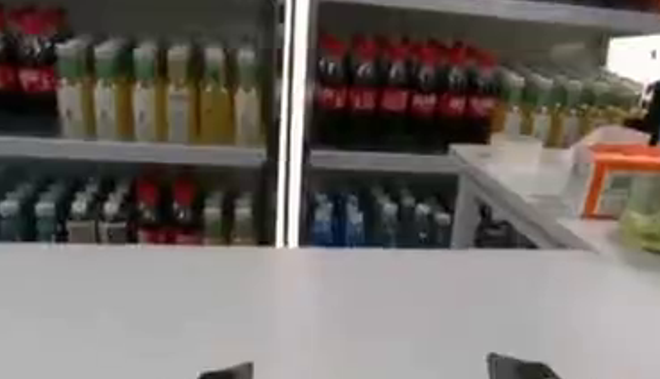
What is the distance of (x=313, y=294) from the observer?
0.518m

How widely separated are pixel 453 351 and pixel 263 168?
0.953 metres

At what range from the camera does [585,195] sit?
812mm

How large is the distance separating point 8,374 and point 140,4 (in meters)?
1.340

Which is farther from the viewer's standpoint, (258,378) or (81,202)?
(81,202)

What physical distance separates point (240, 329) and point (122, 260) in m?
0.168

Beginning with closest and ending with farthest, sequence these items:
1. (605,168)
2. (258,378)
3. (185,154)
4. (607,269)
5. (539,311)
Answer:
(258,378), (539,311), (607,269), (605,168), (185,154)

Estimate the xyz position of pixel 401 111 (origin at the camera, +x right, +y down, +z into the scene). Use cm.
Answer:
(16.6, -17.4, 137.4)

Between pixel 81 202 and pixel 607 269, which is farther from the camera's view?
pixel 81 202

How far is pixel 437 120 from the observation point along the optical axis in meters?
1.394

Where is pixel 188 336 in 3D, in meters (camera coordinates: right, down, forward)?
(-0.104, 0.109, 0.434)

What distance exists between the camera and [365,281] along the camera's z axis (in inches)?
21.72

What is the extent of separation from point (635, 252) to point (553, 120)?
31.18 inches

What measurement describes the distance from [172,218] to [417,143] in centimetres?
58.9

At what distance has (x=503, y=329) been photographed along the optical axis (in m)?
0.481

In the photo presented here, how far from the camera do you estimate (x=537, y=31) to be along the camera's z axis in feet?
5.563

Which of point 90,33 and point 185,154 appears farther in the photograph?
point 90,33

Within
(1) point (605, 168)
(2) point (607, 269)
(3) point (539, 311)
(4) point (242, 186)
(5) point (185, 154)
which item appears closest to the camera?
(3) point (539, 311)

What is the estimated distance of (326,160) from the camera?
1.338 metres

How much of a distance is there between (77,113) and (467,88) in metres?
0.855

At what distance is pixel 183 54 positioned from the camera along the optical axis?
130.0cm

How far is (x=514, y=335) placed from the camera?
0.472m

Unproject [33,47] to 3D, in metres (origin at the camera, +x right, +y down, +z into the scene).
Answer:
(-0.595, -0.281, 1.251)
